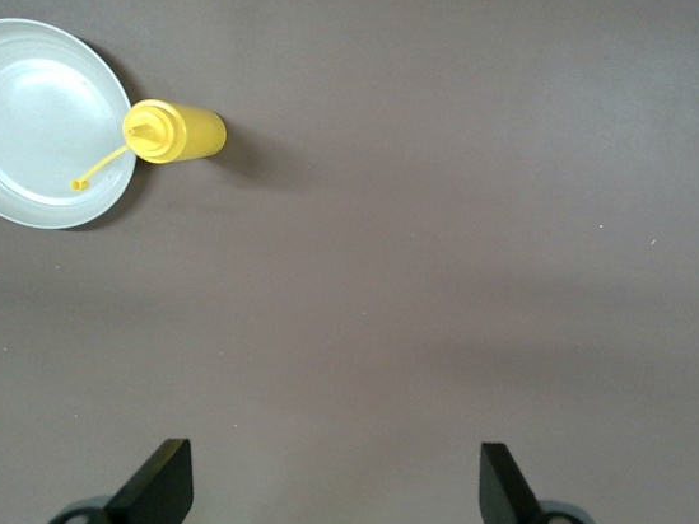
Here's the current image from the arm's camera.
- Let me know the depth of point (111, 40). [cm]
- The depth is 50.2 centimetres.
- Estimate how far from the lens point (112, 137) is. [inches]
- Estimated at 20.4 inches.
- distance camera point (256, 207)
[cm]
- 53.8 centimetres from the camera.
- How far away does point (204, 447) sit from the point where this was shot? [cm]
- Roughly 61.4 centimetres.
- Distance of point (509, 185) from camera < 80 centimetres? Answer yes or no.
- Yes
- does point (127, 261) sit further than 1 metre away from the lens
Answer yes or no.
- No
